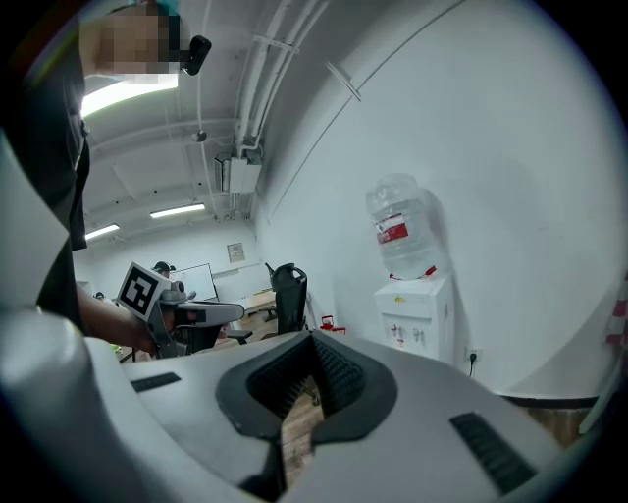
The dispenser at pixel column 418, row 315 has a depth from the camera of 16 inches.
Depth-wise, of pixel column 286, row 319 and pixel column 265, row 229, the nearer is pixel column 286, row 319.
From where the picture was taken, pixel column 365, row 180 is about 29 inches away.
The image puts pixel column 386, row 306 at a depth of 20 inches.
The distance from the camera to pixel column 364, row 251 is 35 inches.
The range from the camera to pixel column 340, row 376 is 3 inches.
